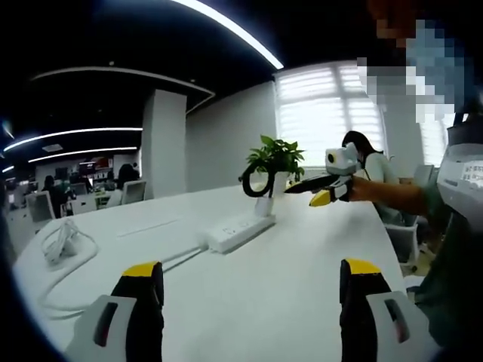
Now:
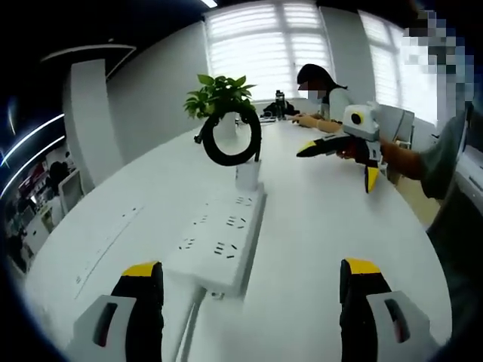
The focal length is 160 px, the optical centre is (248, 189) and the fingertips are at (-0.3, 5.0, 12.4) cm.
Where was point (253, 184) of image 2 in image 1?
[265, 212]
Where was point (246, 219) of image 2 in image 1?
[241, 228]
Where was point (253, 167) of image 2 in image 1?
[266, 201]
